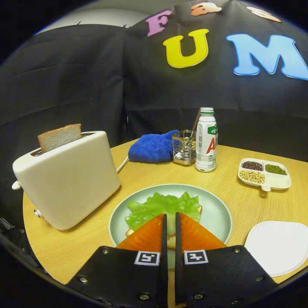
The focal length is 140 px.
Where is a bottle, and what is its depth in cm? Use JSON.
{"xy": [205, 138], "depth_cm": 37.5}
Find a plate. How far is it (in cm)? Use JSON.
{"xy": [216, 214], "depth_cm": 24.1}
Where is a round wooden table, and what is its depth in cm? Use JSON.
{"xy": [237, 201], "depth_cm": 28.5}
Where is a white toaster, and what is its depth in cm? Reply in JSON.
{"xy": [70, 183], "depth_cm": 19.8}
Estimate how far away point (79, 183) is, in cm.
21.7
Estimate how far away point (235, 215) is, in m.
0.245
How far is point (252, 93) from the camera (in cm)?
43.9
